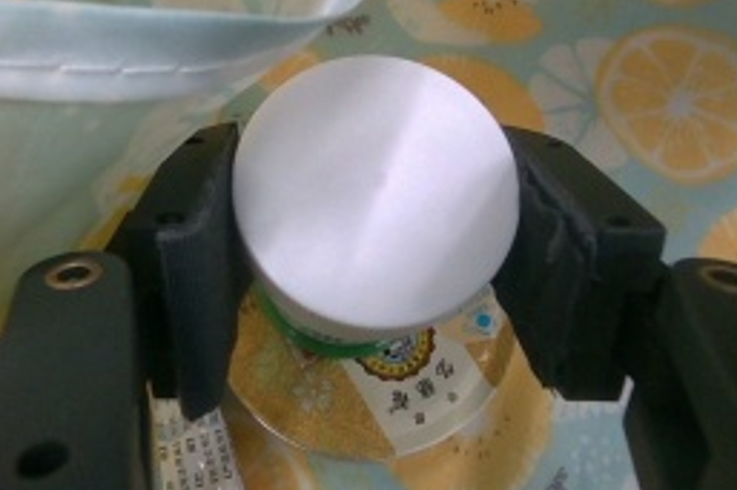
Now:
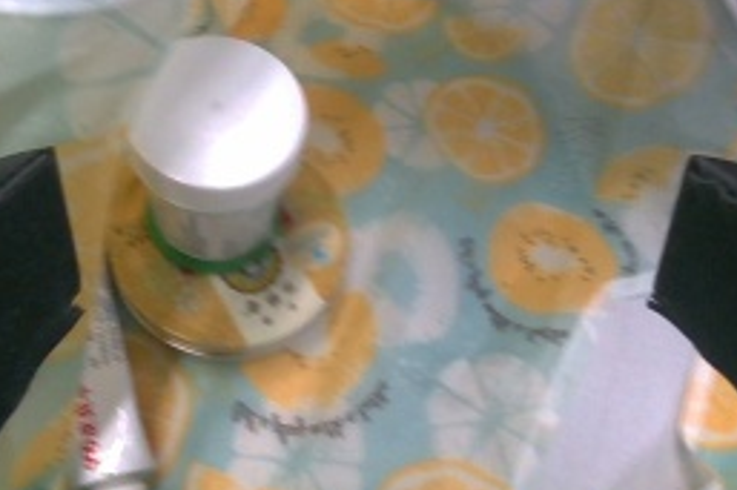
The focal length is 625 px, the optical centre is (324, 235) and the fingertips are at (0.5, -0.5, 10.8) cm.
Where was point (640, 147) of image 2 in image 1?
out of view
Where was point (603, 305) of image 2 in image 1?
out of view
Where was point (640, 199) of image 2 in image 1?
out of view
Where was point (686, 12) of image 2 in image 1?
out of view
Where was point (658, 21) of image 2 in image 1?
out of view
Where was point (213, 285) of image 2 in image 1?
[345, 370]
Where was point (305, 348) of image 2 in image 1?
[463, 430]
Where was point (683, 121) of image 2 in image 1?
out of view
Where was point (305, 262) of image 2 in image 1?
[464, 331]
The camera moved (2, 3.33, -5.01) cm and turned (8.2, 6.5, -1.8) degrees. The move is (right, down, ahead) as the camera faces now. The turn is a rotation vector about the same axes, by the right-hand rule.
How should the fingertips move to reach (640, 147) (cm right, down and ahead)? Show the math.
Match in image 1: out of view, so can't triangulate
Estimated depth: about 22.9 cm
Right of the camera = (x - centre x) * depth / focal length = (640 - 324) * 22.9 / 625 = 11.6 cm
Down from the camera = (y - centre y) * depth / focal length = (147 - 235) * 22.9 / 625 = -3.2 cm
Offset = (right, down, depth) - fingertips = (11.6, -3.2, 22.9) - (0.5, -0.5, 10.8) = (11.1, -2.7, 12.1) cm
Is that point where the fingertips would close? no
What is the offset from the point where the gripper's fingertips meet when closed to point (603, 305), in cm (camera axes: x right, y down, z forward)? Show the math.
Match in image 1: out of view, so can't triangulate
Estimated depth: about 21.8 cm
Right of the camera = (x - centre x) * depth / focal length = (603 - 324) * 21.8 / 625 = 9.7 cm
Down from the camera = (y - centre y) * depth / focal length = (305 - 235) * 21.8 / 625 = 2.4 cm
Offset = (right, down, depth) - fingertips = (9.7, 2.4, 21.8) - (0.5, -0.5, 10.8) = (9.2, 2.9, 11.0) cm
Is that point where the fingertips would close? no
